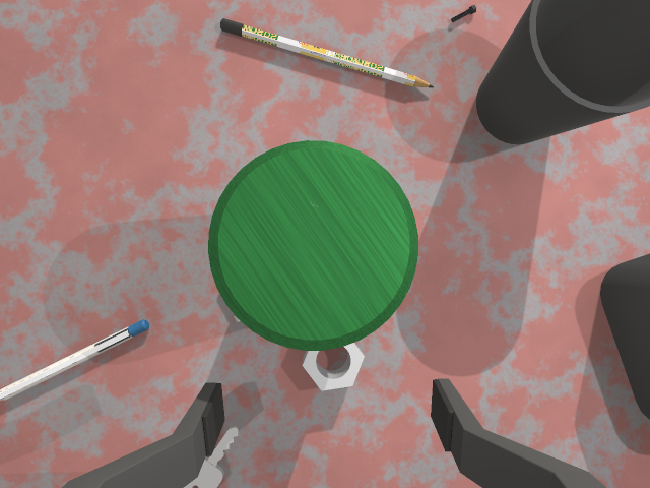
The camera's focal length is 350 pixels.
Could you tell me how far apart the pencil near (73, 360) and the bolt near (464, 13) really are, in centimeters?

The distance separating the pencil near (73, 360) and the bolt near (464, 13) is roughly 33.5 centimeters.

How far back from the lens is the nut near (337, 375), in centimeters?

Relative to the camera, the nut near (337, 375) sits at a depth of 21.2 centimeters.

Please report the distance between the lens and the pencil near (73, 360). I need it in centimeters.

In this image, the depth of the pencil near (73, 360) is roughly 21.0 centimeters.

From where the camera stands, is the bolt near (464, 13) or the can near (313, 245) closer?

In this photo, of the bolt near (464, 13) and the can near (313, 245), the one closer to the camera is the can.

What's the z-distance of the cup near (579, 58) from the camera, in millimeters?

In this image, the depth of the cup near (579, 58) is roughly 216 millimeters.

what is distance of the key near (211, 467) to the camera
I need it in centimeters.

Along the camera's viewing axis, the key near (211, 467) is 21.3 centimeters out.

